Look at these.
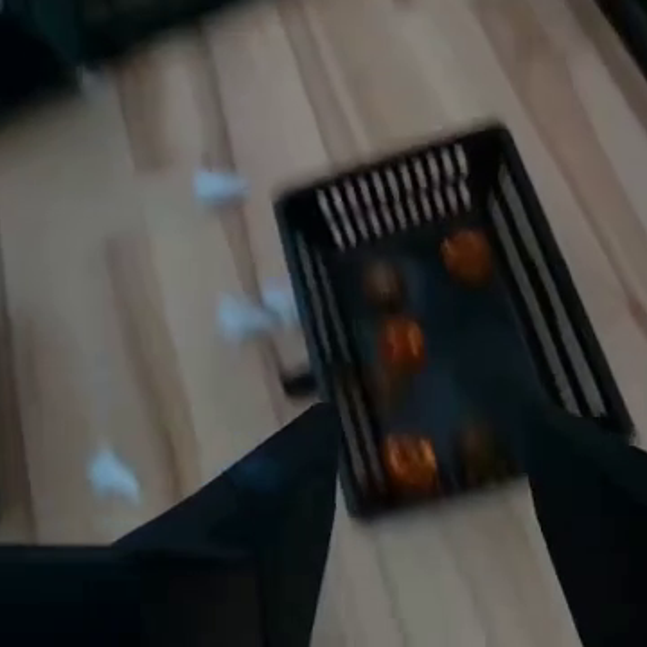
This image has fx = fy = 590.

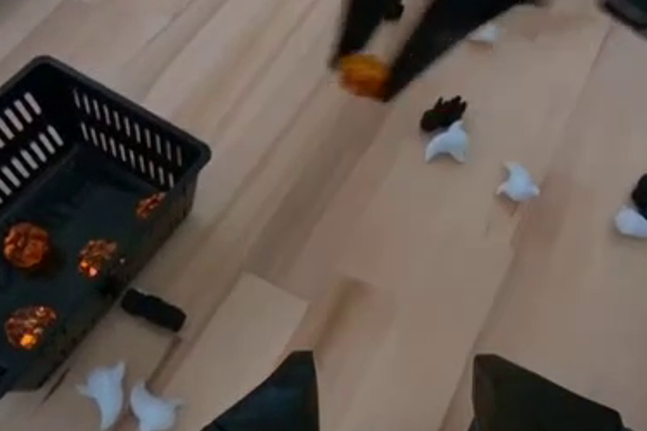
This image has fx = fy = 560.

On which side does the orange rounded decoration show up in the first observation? right
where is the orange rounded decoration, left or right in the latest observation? left
